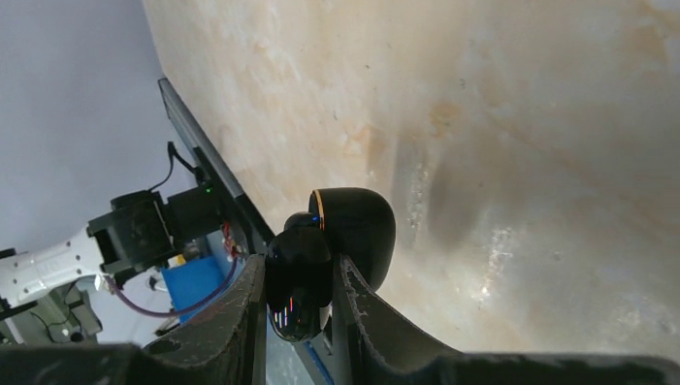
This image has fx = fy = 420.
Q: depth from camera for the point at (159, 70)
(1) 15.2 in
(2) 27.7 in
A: 2
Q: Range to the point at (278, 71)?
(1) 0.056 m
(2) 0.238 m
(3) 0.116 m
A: 2
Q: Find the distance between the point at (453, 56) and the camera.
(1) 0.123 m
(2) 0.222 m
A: 1
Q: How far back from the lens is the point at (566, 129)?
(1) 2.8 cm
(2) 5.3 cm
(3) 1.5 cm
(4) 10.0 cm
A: 4
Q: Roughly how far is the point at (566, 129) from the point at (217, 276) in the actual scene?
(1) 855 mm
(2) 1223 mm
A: 1
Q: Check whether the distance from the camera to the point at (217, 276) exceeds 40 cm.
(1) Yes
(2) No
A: 1
